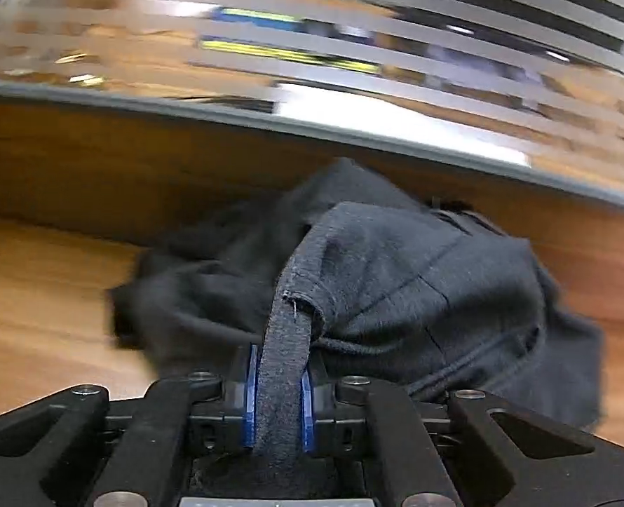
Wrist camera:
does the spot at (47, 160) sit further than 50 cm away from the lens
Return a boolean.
False
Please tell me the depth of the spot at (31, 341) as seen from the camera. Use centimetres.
34.7 cm
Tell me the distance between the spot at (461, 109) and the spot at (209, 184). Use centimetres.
18.4 cm
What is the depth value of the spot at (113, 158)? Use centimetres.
36.4 cm
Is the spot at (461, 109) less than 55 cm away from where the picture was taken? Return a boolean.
True
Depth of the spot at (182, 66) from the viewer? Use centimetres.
33.0 cm
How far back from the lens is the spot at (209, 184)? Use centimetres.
37.8 cm
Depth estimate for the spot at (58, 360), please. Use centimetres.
34.4 cm
